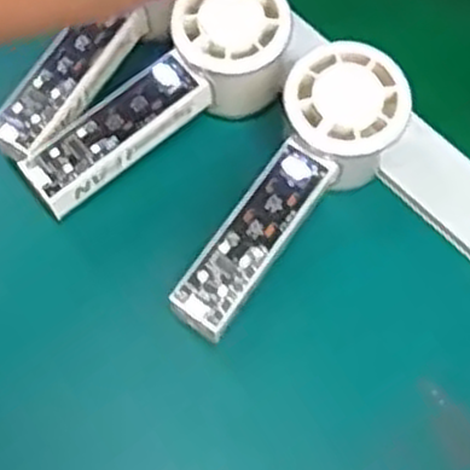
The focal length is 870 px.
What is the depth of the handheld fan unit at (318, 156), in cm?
41.2
